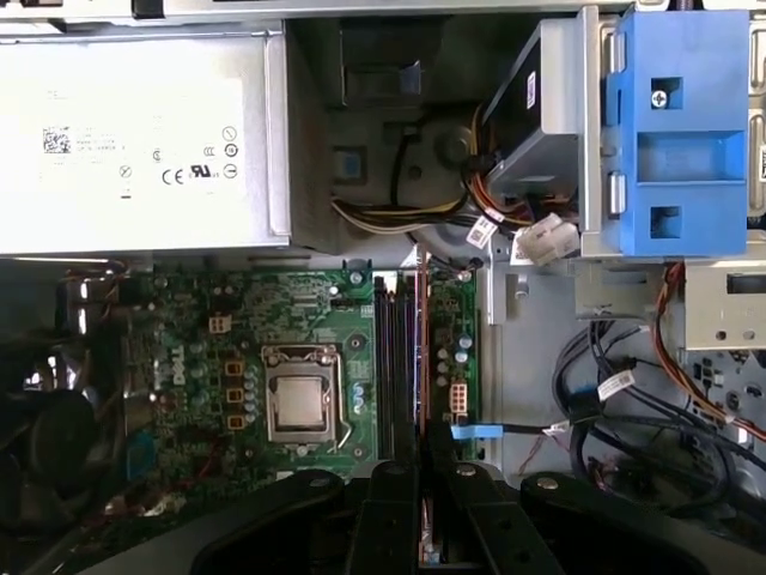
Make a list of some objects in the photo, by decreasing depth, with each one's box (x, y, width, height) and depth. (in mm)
1. green motherboard: [72, 270, 408, 298]; 319 mm
2. blue cable connector: [126, 431, 31, 51]; 315 mm
3. blue cable connector: [451, 424, 53, 17]; 305 mm
4. black cable bundle: [552, 320, 214, 198]; 272 mm
5. white cable connector: [517, 213, 63, 53]; 198 mm
6. metal optical drive: [484, 18, 98, 175]; 181 mm
7. metal optical drive: [0, 24, 336, 230]; 172 mm

